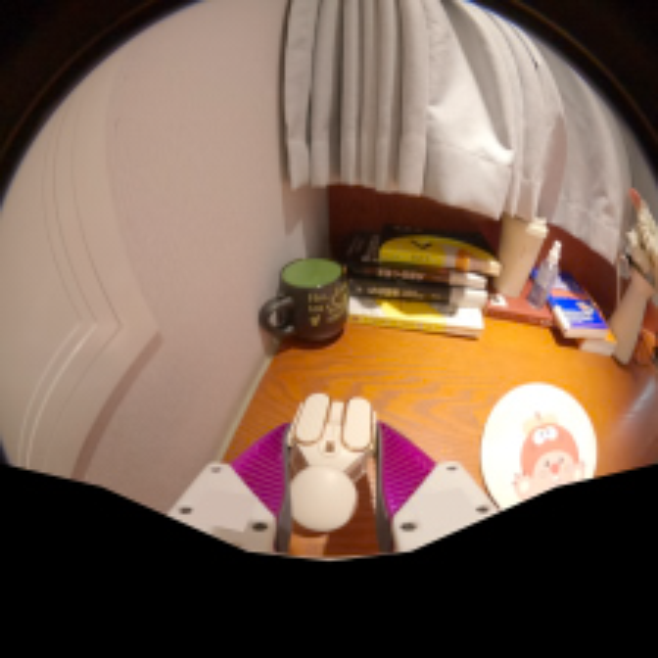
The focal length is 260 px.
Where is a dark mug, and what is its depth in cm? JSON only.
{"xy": [312, 301], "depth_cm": 29.6}
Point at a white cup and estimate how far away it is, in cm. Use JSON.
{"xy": [521, 242], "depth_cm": 31.4}
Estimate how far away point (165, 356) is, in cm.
15.9
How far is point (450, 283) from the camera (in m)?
0.357
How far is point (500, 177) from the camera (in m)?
0.198
